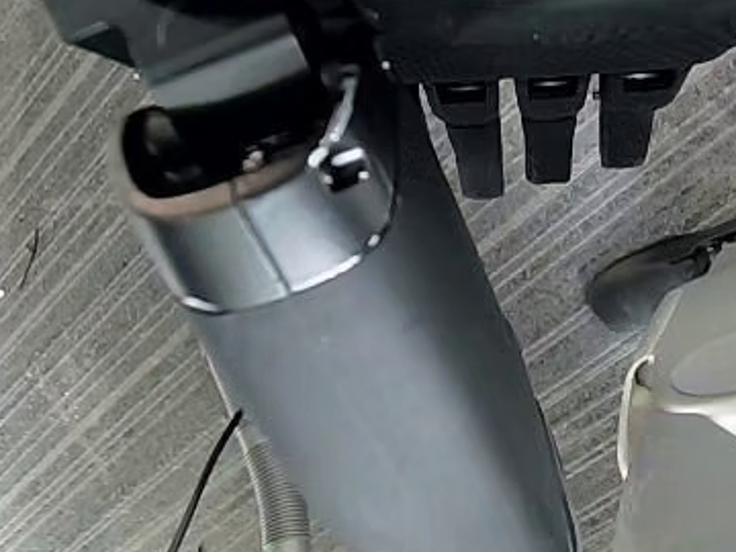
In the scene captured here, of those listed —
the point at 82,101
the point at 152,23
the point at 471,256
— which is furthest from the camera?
the point at 82,101

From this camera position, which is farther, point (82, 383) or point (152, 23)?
point (82, 383)

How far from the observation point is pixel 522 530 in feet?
0.335

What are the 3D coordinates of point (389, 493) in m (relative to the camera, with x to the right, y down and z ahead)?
(0.004, 0.032, 0.093)

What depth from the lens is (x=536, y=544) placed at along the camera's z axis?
10.4 centimetres

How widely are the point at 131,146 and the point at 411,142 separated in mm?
32

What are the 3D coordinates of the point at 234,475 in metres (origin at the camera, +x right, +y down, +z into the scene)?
(-0.154, 0.237, 0.786)

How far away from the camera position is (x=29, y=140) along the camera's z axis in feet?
2.633

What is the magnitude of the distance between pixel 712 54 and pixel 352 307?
54mm

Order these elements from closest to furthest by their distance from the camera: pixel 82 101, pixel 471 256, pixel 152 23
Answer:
pixel 152 23 < pixel 471 256 < pixel 82 101

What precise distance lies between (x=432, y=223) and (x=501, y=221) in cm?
51.2

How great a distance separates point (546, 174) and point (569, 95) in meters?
0.051

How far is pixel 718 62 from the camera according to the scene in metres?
0.471

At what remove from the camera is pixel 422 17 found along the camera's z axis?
0.210ft

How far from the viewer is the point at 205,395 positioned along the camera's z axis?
776mm

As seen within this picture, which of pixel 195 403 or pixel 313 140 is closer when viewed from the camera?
pixel 313 140

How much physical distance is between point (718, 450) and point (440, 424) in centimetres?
15.5

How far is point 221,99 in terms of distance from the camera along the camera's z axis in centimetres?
6.9

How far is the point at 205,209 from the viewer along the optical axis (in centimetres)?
6.8

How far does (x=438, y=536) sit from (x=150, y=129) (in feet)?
0.238

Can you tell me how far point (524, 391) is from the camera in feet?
0.332

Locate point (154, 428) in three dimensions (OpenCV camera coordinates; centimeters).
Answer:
(-25.6, 18.6, 82.3)

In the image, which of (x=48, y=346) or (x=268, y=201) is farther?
(x=48, y=346)
